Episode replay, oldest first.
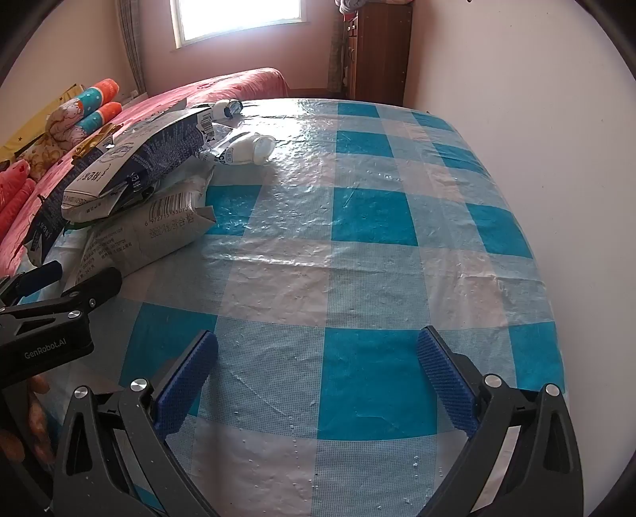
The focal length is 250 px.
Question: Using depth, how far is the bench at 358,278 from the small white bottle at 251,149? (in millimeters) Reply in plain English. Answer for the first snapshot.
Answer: As the crow flies, the bench at 358,278 to the small white bottle at 251,149 is 141 mm.

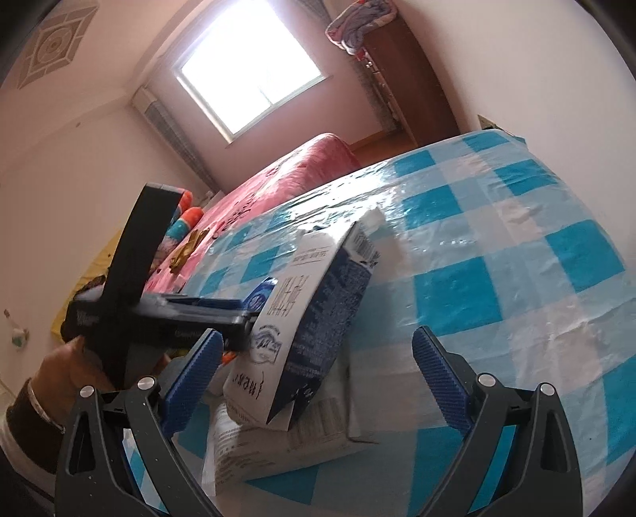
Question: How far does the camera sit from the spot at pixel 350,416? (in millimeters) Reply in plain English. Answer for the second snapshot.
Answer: The distance from the camera to the spot at pixel 350,416 is 124 mm.

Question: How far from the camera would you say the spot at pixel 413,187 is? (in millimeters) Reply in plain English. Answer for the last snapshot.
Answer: Along the camera's viewing axis, the spot at pixel 413,187 is 258 mm out.

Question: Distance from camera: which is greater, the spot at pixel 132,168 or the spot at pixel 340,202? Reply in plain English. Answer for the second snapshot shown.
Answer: In terms of distance to the camera, between the spot at pixel 132,168 and the spot at pixel 340,202 the larger belongs to the spot at pixel 132,168.

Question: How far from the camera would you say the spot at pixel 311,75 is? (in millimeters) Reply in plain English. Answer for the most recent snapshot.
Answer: From the look of it, the spot at pixel 311,75 is 2020 mm from the camera.

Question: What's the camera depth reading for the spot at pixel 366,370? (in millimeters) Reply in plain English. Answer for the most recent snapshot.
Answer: From where the picture was taken, the spot at pixel 366,370 is about 145 mm away.

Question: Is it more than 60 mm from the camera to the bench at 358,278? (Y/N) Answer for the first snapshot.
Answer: Y.

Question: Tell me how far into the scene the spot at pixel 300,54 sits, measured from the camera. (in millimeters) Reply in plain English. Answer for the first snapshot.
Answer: Along the camera's viewing axis, the spot at pixel 300,54 is 1765 mm out.

